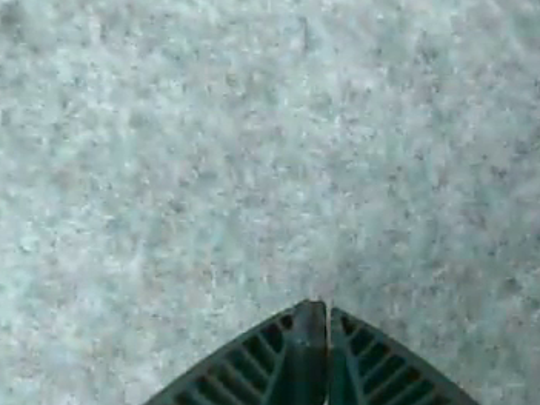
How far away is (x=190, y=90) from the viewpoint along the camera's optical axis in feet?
0.487

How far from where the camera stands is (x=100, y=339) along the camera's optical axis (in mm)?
146

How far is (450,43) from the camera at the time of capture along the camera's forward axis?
140mm

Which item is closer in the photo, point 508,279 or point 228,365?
point 228,365

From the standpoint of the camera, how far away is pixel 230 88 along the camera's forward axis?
147 millimetres

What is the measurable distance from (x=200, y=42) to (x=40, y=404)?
0.262 ft

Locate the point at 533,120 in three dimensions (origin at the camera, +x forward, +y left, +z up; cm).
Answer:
(13.6, -5.3, 1.7)

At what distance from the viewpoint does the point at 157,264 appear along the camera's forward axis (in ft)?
0.479

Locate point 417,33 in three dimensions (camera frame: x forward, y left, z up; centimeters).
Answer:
(14.1, -3.0, 3.5)

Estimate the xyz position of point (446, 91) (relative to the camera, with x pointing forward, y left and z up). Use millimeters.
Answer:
(139, -36, 23)

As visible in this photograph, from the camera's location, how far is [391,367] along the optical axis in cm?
11.2

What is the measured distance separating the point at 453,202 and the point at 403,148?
1.5cm

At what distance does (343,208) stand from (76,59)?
64 millimetres

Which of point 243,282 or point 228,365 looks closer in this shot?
point 228,365

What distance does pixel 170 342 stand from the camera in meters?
0.144

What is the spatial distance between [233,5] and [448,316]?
0.257 feet

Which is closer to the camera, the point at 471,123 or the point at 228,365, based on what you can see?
the point at 228,365

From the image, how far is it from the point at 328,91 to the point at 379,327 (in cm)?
4.9

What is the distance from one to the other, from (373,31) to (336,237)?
0.044 meters

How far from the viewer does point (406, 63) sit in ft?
0.463

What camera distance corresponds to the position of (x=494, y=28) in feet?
0.455
